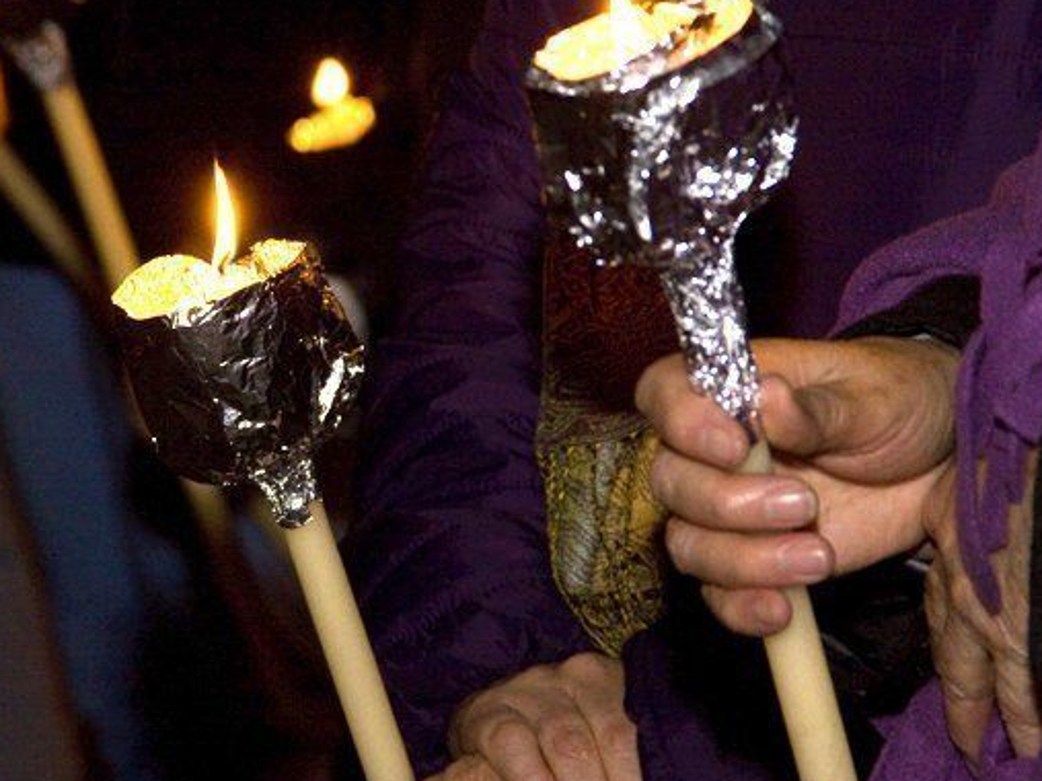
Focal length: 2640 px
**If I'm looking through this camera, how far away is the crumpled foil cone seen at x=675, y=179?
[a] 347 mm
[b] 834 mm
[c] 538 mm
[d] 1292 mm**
b

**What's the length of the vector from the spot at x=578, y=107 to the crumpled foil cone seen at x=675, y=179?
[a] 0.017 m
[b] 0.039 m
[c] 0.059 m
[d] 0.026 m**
b

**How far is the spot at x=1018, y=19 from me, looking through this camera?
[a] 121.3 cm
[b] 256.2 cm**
a

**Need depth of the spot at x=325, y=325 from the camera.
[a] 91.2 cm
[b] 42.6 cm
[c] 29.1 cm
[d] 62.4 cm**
a

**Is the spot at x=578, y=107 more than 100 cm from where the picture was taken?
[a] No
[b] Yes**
a

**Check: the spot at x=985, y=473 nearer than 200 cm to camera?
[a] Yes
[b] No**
a

